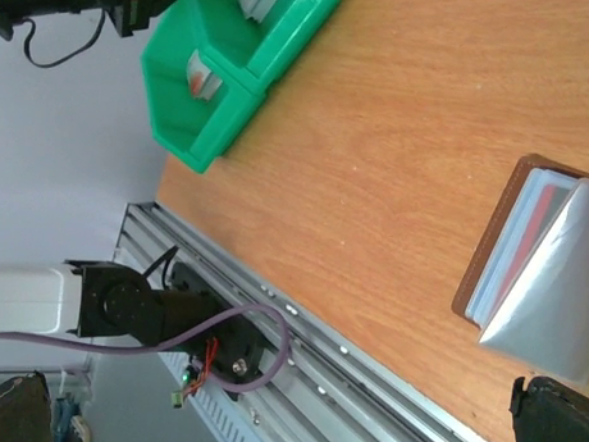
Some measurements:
Range to pixel (424, 285)? Tell me briefly.
From where the picture was taken, pixel (424, 285) is about 342 millimeters away.

How far back from the lens is pixel (160, 109)? Tell me briefly.
Pixel (160, 109) sits 572 millimeters from the camera.

Camera-to-pixel (315, 410) range? Tell me briefly.
The distance between the lens and pixel (315, 410) is 399 millimeters.

Seen from the camera, which is farther off, pixel (37, 224) or pixel (218, 217)? Tell me briefly.
Looking at pixel (37, 224) and pixel (218, 217), the one further back is pixel (37, 224).

